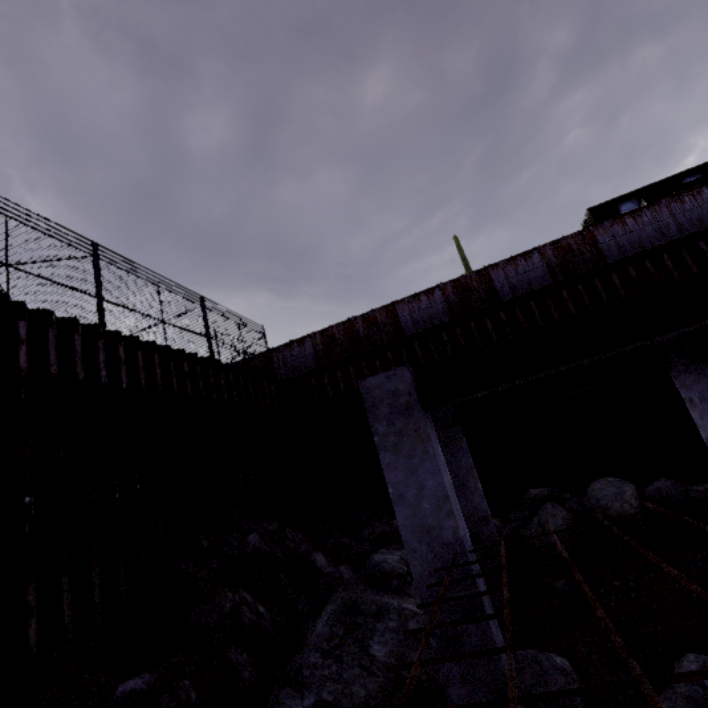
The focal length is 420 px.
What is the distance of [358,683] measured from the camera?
609 centimetres

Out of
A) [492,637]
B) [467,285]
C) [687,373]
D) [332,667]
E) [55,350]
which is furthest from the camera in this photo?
[467,285]

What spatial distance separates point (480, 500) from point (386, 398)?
5330 millimetres

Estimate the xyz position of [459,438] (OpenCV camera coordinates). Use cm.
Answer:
(232, 183, 926)

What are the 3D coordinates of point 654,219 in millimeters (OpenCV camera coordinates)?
(11016, -4913, 15380)

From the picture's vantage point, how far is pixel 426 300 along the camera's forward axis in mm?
17531

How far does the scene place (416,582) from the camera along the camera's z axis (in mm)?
4347

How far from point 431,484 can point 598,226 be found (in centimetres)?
1555

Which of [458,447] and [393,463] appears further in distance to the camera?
[458,447]

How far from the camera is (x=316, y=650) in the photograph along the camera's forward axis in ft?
21.5

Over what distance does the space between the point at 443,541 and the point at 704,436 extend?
718 centimetres

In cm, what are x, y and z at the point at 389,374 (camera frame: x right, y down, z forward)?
(42, 24, 486)

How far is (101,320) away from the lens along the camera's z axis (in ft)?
31.3

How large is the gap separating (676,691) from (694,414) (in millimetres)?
5401

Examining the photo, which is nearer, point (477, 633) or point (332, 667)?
point (477, 633)

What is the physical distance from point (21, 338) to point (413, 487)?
6.72m

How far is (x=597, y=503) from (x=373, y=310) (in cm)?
1126

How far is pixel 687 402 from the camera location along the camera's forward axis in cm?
850

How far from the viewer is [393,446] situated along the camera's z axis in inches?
185

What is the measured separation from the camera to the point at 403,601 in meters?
8.00

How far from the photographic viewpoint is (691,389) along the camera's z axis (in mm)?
8144

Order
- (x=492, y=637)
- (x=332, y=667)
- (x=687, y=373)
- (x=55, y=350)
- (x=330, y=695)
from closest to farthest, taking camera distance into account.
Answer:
(x=492, y=637), (x=330, y=695), (x=332, y=667), (x=55, y=350), (x=687, y=373)

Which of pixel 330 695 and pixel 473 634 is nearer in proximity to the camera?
pixel 473 634
